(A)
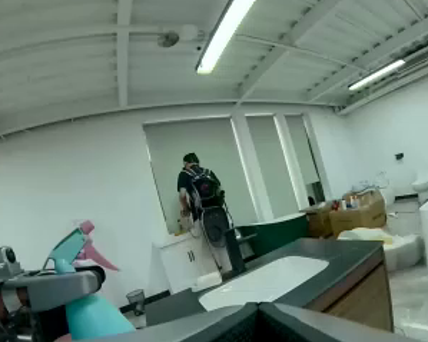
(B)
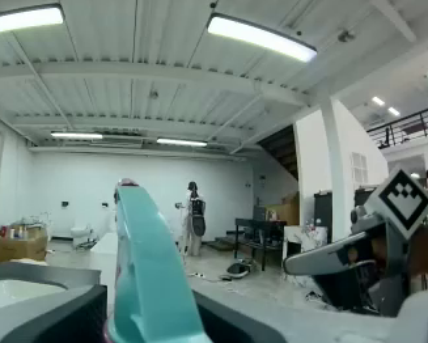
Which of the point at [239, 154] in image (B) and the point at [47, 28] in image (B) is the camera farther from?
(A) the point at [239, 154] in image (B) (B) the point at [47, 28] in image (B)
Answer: A
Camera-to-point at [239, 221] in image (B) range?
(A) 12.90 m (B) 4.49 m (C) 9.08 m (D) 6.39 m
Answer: B
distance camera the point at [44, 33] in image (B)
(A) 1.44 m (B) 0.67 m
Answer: A
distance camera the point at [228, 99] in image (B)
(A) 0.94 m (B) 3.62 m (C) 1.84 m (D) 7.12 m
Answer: B
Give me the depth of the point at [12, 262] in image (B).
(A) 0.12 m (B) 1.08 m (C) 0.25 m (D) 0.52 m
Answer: D
